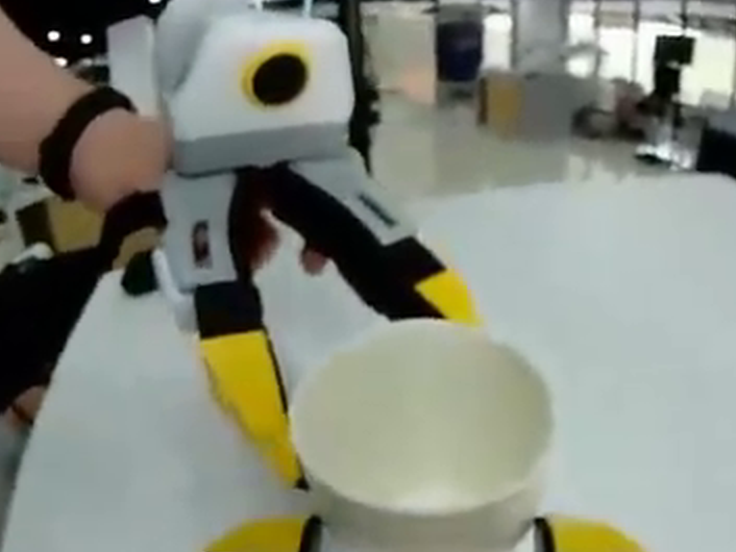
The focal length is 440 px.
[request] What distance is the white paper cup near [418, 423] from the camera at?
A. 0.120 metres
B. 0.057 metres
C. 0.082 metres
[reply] A. 0.120 metres
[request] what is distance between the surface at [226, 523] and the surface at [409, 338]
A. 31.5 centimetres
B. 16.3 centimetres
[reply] B. 16.3 centimetres
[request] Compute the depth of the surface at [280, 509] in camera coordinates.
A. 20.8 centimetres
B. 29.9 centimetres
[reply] A. 20.8 centimetres
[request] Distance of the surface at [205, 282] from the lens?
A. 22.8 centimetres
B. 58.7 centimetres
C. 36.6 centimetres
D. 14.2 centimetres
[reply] D. 14.2 centimetres
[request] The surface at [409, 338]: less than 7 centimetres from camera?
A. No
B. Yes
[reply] A. No
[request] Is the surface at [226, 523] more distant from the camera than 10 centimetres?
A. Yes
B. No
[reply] A. Yes
